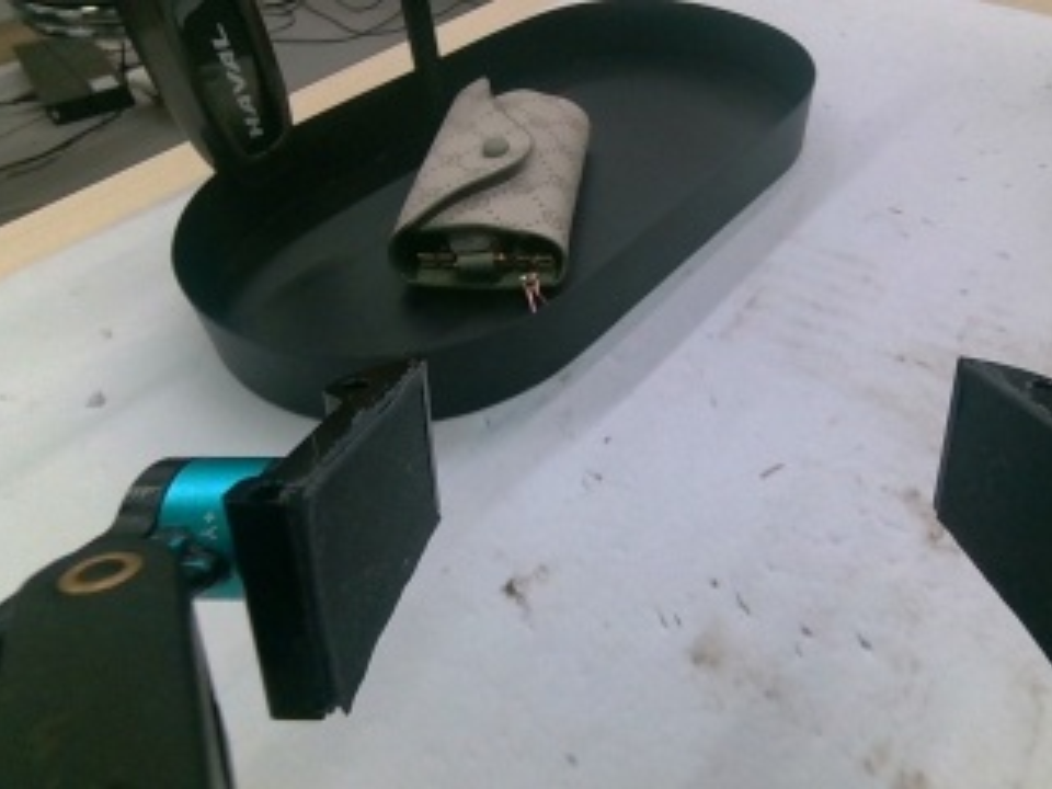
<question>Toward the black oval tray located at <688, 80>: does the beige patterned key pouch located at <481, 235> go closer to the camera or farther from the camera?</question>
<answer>farther</answer>
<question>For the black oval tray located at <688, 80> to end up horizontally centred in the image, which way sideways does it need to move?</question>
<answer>left</answer>
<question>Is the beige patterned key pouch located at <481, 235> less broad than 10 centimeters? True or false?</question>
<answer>true</answer>
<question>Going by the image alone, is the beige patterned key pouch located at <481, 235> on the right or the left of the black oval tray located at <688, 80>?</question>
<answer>left</answer>
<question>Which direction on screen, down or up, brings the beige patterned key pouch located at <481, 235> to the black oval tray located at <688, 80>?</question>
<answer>up</answer>
